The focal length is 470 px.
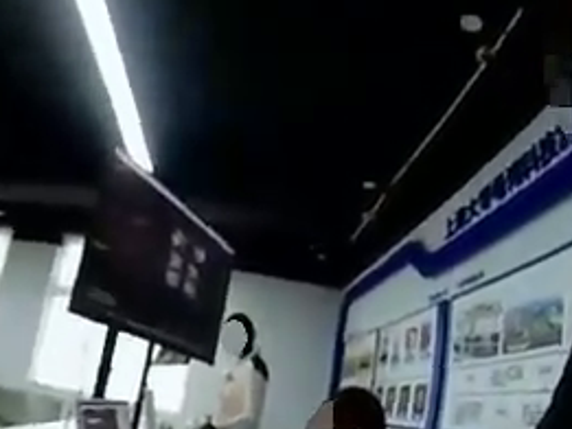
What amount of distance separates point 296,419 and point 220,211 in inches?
85.21

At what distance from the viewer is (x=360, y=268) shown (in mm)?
4717

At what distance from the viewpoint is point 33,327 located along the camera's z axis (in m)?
4.30

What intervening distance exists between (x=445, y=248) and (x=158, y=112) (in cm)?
198.4

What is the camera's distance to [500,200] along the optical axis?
7.300ft

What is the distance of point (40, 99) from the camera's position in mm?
2821

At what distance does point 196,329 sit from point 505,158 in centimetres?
188.8

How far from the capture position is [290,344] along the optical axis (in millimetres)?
4666

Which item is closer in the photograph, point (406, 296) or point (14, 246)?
point (406, 296)

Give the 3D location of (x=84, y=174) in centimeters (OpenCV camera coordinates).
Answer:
(-170.4, -40.3, 375.4)

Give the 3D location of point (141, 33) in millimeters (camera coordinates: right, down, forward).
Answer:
(-695, -1009, 2303)

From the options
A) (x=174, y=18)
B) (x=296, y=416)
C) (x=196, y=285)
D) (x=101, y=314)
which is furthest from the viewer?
(x=296, y=416)

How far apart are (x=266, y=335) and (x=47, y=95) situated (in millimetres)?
3126

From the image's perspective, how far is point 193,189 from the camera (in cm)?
384.7

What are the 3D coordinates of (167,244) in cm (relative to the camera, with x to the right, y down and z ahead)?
(-26.9, 6.6, 103.2)

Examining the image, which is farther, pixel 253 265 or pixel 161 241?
pixel 253 265

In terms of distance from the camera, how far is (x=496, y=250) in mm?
2177

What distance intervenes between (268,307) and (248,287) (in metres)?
0.29

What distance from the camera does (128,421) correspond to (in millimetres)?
1071

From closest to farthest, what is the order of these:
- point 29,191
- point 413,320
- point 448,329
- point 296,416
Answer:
point 448,329
point 413,320
point 29,191
point 296,416

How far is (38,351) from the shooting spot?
13.772 ft

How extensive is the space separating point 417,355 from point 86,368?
335.6cm

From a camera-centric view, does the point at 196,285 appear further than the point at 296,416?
No
